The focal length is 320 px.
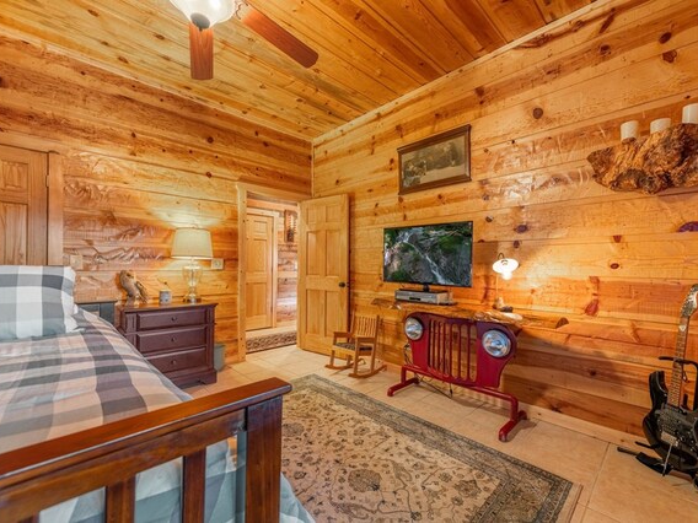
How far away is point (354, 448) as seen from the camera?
1.91 m

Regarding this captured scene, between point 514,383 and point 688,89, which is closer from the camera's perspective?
point 688,89

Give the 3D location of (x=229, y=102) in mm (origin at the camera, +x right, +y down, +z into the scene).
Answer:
(-1266, -1688, 3414)

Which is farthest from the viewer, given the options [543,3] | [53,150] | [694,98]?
[53,150]

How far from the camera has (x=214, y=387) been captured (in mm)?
2950

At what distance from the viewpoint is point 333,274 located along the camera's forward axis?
150 inches

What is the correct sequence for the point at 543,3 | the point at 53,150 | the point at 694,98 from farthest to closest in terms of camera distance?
the point at 53,150 > the point at 543,3 > the point at 694,98

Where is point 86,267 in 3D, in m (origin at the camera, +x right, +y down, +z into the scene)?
(-2.26, 0.05, 2.80)

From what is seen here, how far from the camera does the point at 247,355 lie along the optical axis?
388 centimetres

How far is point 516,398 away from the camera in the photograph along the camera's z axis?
236 cm

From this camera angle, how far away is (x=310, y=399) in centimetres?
259

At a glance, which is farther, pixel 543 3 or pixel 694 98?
pixel 543 3

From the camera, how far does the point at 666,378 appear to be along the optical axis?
5.99 feet

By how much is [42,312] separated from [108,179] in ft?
5.44

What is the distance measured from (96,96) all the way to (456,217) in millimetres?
3346

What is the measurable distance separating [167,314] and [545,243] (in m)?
3.11

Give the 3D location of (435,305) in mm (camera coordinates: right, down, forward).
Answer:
(701, 352, 2554)

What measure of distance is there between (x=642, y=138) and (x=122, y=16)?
3.48 m

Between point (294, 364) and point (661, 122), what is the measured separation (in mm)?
3504

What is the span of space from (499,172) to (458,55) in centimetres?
103

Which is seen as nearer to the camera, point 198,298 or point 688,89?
point 688,89

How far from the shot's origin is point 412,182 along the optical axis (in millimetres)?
3132

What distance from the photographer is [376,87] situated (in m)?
3.08
